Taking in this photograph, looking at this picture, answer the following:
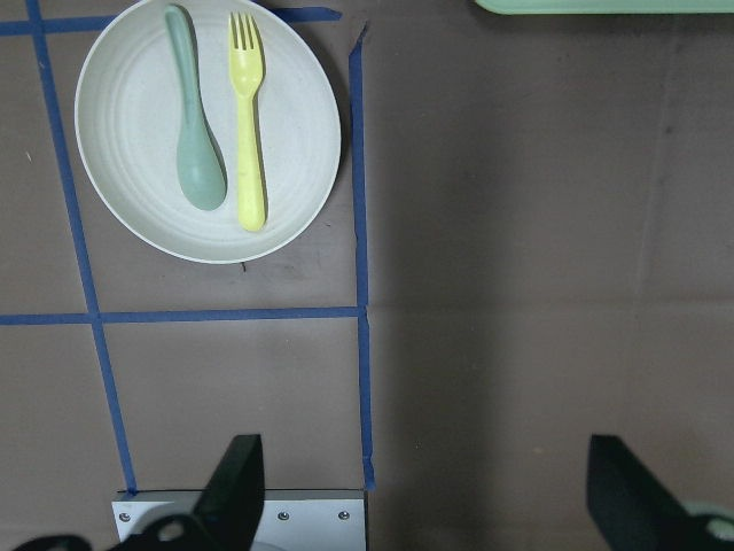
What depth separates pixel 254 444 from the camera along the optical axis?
0.434 ft

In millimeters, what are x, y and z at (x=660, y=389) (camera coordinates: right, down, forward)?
(265, 107, 499)

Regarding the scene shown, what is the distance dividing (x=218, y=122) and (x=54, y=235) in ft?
0.59

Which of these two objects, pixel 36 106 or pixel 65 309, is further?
pixel 65 309

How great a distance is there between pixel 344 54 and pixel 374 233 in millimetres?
144

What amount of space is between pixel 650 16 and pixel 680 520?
1.347ft

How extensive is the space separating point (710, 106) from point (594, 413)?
0.28 metres

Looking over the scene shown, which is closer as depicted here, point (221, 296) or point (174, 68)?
point (174, 68)

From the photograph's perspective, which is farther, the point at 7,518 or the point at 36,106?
the point at 7,518

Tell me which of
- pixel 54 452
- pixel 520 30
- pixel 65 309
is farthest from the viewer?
pixel 54 452

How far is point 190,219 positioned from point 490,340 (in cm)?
28.3

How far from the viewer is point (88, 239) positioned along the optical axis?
46.5cm

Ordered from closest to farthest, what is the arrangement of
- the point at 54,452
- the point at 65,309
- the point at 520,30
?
the point at 520,30, the point at 65,309, the point at 54,452

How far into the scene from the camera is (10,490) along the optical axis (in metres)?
0.55

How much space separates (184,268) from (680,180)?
42.6 centimetres

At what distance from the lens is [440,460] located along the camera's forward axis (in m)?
0.53

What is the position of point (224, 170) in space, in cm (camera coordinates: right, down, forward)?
(-12.6, -8.6, 44.3)

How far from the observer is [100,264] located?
1.546 feet

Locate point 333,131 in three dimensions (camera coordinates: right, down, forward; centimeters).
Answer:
(-3.4, -11.1, 41.6)

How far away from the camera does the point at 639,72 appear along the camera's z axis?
1.352ft

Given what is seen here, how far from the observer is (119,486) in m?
0.54

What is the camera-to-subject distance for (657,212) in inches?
17.57

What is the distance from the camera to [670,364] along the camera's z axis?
0.49 meters
